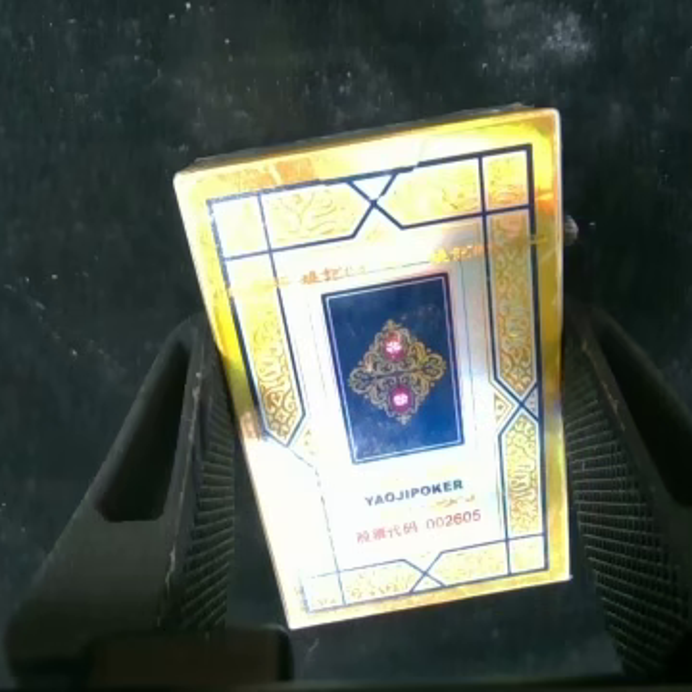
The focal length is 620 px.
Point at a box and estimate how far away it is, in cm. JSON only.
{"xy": [377, 237], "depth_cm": 10.4}
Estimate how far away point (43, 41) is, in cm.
10.0
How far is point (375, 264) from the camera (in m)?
0.106
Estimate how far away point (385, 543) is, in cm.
12.9
